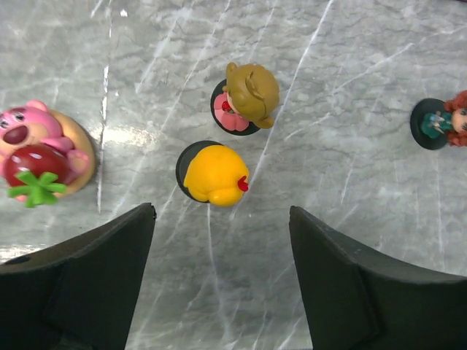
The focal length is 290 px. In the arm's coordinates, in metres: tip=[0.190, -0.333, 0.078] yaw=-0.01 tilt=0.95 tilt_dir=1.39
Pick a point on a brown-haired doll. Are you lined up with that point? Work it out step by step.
Brown-haired doll: at (248, 90)
Going straight down, the gripper lands at: (204, 204)
Gap right in the picture ~ 0.017 m
Gap up in the picture ~ 0.070 m
Picture right, in the arm's axes = (cos(yaw), sin(yaw)) = (cos(-0.01), sin(-0.01)) = (1.000, -0.010)
Picture up, in the arm's axes = (-sin(yaw), cos(yaw)) = (0.010, 1.000)
Move = gap right * picture right + gap up * picture up = 0.017 * (1.000, -0.010) + 0.070 * (0.010, 1.000) = (0.018, 0.070) m
Target = tip + move = (0.190, -0.333) + (0.018, 0.070) = (0.208, -0.263) m
Distance to move = sqrt(0.018**2 + 0.070**2) = 0.072 m
Lined up (within 0.02 m)? 0.072 >= 0.02, so no
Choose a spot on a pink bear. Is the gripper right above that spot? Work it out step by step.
Pink bear: at (36, 156)
Going straight down, the gripper lands at: (204, 204)
Gap right in the picture ~ -0.096 m
Gap up in the picture ~ 0.028 m
Picture right, in the arm's axes = (cos(yaw), sin(yaw)) = (cos(-0.01), sin(-0.01)) = (1.000, -0.010)
Picture up, in the arm's axes = (-sin(yaw), cos(yaw)) = (0.010, 1.000)
Move = gap right * picture right + gap up * picture up = -0.096 * (1.000, -0.010) + 0.028 * (0.010, 1.000) = (-0.096, 0.029) m
Target = tip + move = (0.190, -0.333) + (-0.096, 0.029) = (0.094, -0.304) m
Distance to move = sqrt((-0.096)**2 + 0.029**2) = 0.100 m
Lined up (within 0.02 m)? 0.100 >= 0.02, so no
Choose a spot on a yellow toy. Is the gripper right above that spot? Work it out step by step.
Yellow toy: at (213, 174)
Going straight down, the gripper lands at: (204, 204)
Gap right in the picture ~ -0.003 m
Gap up in the picture ~ 0.020 m
Picture right, in the arm's axes = (cos(yaw), sin(yaw)) = (cos(-0.01), sin(-0.01)) = (1.000, -0.010)
Picture up, in the arm's axes = (-sin(yaw), cos(yaw)) = (0.010, 1.000)
Move = gap right * picture right + gap up * picture up = -0.003 * (1.000, -0.010) + 0.020 * (0.010, 1.000) = (-0.003, 0.020) m
Target = tip + move = (0.190, -0.333) + (-0.003, 0.020) = (0.187, -0.313) m
Distance to move = sqrt((-0.003)**2 + 0.020**2) = 0.02022 m
Lined up (within 0.02 m)? 0.02022 >= 0.02, so no
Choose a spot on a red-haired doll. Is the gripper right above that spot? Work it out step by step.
Red-haired doll: at (445, 124)
Going straight down, the gripper lands at: (204, 204)
Gap right in the picture ~ 0.190 m
Gap up in the picture ~ 0.066 m
Picture right, in the arm's axes = (cos(yaw), sin(yaw)) = (cos(-0.01), sin(-0.01)) = (1.000, -0.010)
Picture up, in the arm's axes = (-sin(yaw), cos(yaw)) = (0.010, 1.000)
Move = gap right * picture right + gap up * picture up = 0.190 * (1.000, -0.010) + 0.066 * (0.010, 1.000) = (0.191, 0.064) m
Target = tip + move = (0.190, -0.333) + (0.191, 0.064) = (0.381, -0.269) m
Distance to move = sqrt(0.191**2 + 0.064**2) = 0.201 m
Lined up (within 0.02 m)? 0.201 >= 0.02, so no
